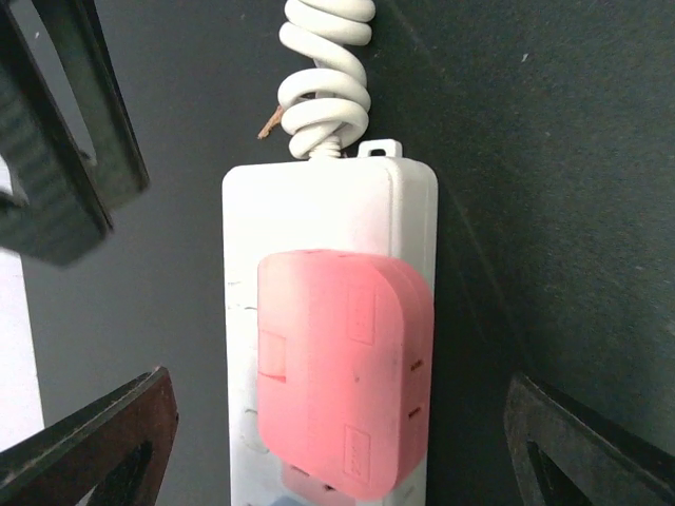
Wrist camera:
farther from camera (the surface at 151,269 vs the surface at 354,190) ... The surface at 151,269
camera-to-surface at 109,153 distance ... 11.9 cm
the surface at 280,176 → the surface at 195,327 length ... 13.4 cm
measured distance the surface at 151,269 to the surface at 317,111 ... 18.6 cm
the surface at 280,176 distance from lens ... 14.0 cm
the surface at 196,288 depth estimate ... 23.3 cm
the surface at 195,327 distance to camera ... 23.7 cm
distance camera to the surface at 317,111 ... 12.9 cm
